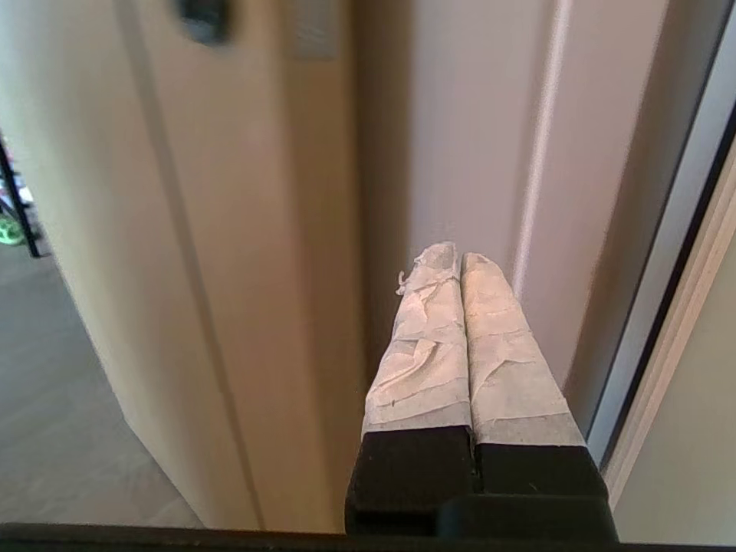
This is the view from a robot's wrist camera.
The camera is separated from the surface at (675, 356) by 30 cm.
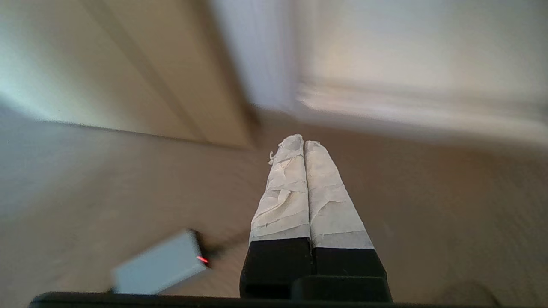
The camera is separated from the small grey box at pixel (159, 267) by 67 cm.
